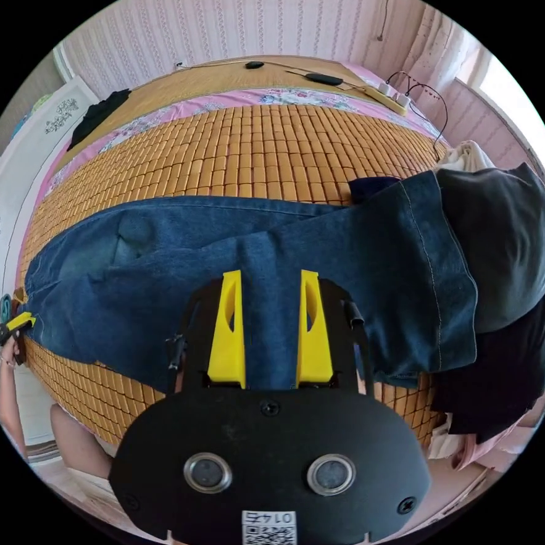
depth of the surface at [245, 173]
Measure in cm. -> 30.1cm from the camera.
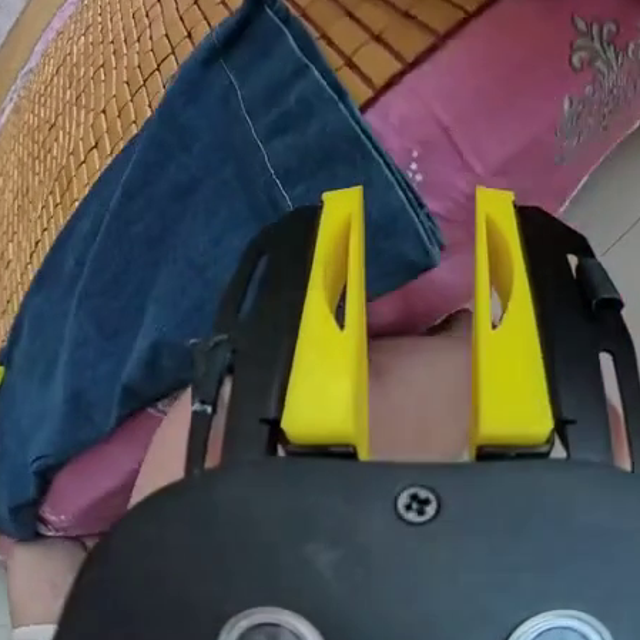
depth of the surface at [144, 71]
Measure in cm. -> 40.9cm from the camera.
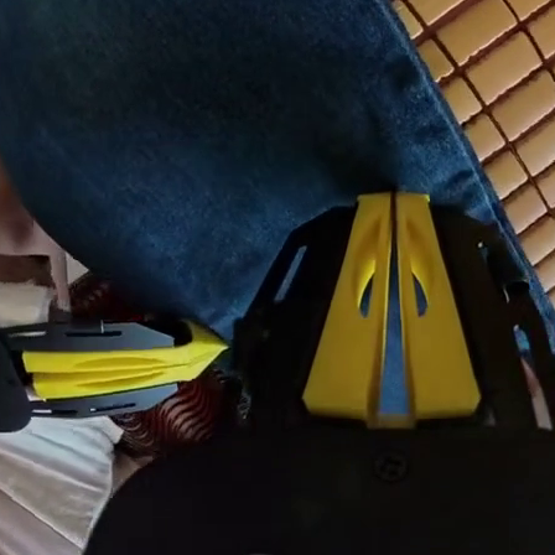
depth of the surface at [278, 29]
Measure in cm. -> 16.4cm from the camera.
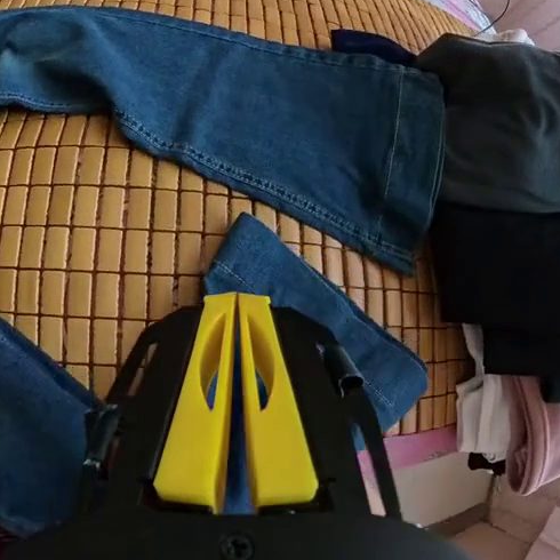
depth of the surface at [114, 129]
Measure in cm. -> 29.4cm from the camera.
